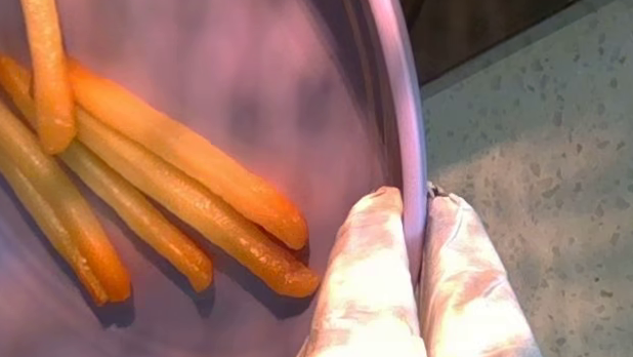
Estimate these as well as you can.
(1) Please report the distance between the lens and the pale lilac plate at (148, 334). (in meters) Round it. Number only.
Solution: 0.22
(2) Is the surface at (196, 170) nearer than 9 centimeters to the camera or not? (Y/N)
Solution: N
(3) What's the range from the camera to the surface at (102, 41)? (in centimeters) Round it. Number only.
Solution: 20
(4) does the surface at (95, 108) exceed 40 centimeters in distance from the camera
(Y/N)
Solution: N
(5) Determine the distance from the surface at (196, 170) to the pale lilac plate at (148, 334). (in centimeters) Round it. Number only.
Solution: 7
